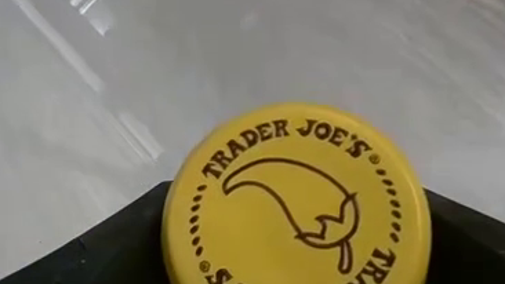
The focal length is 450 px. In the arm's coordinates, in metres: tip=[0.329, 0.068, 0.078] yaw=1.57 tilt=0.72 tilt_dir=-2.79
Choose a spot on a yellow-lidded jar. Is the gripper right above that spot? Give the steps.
Yellow-lidded jar: at (295, 235)
Spot straight below the gripper: (293, 198)
Offset right in the picture ≈ 0.006 m
Offset up in the picture ≈ -0.010 m
Picture right, in the arm's axes = (cos(yaw), sin(yaw)) = (cos(1.57), sin(1.57)) = (0.001, 1.000)
Picture up, in the arm's axes = (-sin(yaw), cos(yaw)) = (-1.000, 0.001)
Move = offset right * picture right + offset up * picture up = 0.006 * (0.001, 1.000) + (-0.010) * (-1.000, 0.001) = (0.010, 0.006) m
Target = tip + move = (0.329, 0.068) + (0.010, 0.006) = (0.339, 0.074) m
Length of the move = sqrt(0.010^2 + 0.006^2) = 0.012 m
Lined up (within 0.02 m)? 0.012 < 0.02, so yes
